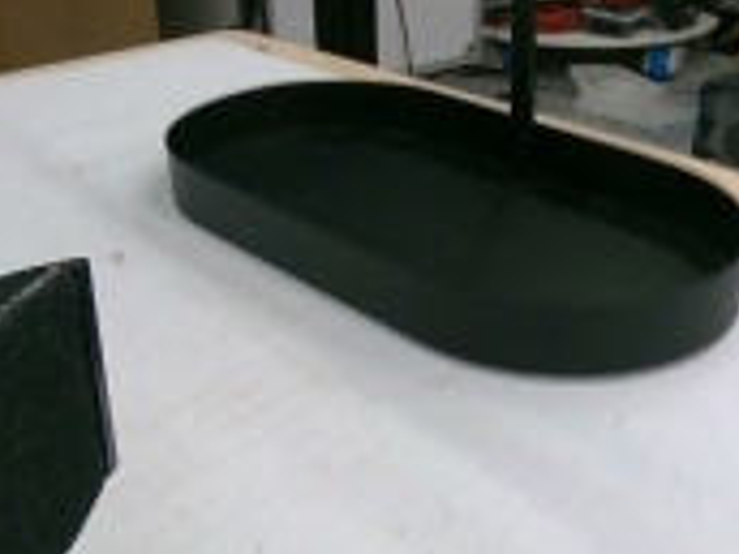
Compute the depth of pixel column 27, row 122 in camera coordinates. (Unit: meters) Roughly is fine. 0.57 meters.
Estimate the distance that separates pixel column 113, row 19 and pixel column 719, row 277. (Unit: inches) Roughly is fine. 79 inches.
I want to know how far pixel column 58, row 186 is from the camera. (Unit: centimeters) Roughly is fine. 48 centimeters.
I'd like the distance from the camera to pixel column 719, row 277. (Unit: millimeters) 316 millimeters.
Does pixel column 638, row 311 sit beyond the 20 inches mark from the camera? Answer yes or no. No.
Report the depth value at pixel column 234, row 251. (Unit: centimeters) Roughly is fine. 41 centimeters.
